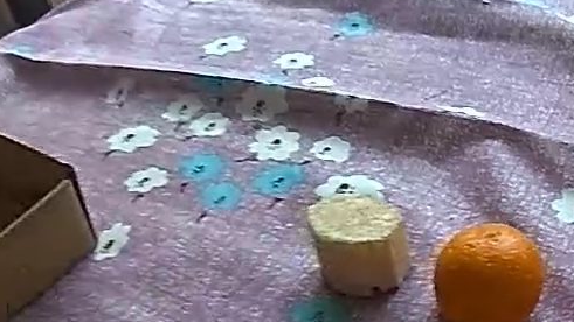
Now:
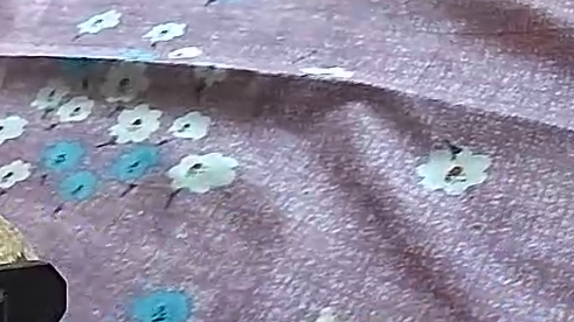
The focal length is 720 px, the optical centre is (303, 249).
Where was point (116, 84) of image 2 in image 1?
[252, 105]
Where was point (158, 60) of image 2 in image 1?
[295, 85]
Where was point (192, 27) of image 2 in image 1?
[321, 58]
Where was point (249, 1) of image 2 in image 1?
[375, 39]
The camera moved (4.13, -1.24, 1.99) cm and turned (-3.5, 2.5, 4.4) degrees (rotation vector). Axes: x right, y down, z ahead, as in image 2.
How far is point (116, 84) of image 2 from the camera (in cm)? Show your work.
Same point in image 1: (252, 105)
Lens distortion: too large to triangulate
Depth ≈ 32.0 cm
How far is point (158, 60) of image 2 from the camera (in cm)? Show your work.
Same point in image 1: (295, 85)
Lens distortion: too large to triangulate
Depth ≈ 32.5 cm
